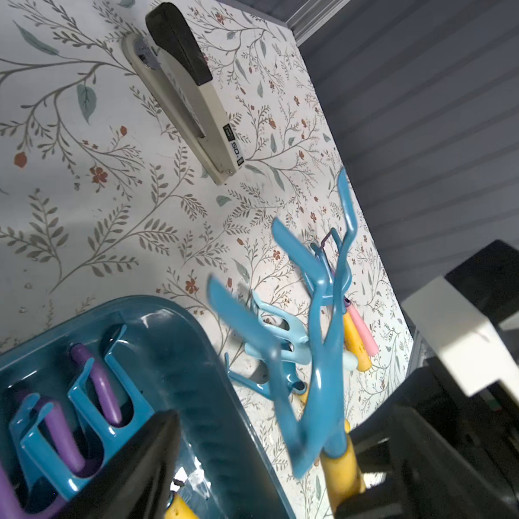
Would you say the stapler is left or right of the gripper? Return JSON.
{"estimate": "left"}
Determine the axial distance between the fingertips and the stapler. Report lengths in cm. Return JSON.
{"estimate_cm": 25.4}
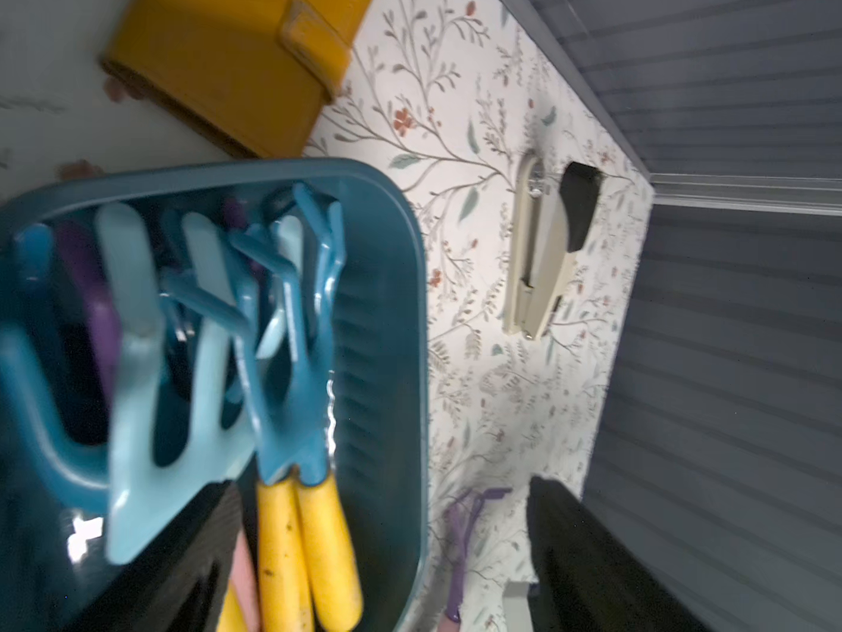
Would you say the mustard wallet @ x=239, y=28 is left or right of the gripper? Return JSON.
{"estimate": "left"}
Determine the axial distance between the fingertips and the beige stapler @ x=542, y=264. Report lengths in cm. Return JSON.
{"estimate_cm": 24.6}
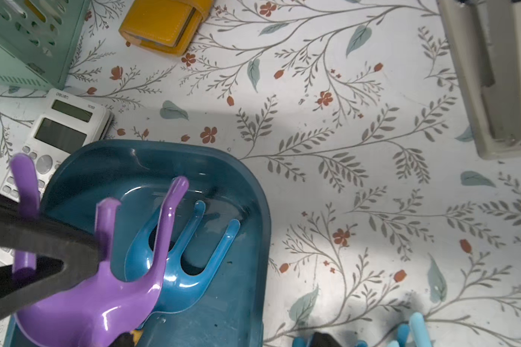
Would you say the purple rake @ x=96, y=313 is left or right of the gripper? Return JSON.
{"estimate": "left"}
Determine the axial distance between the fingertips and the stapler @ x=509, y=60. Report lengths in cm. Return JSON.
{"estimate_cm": 12.7}
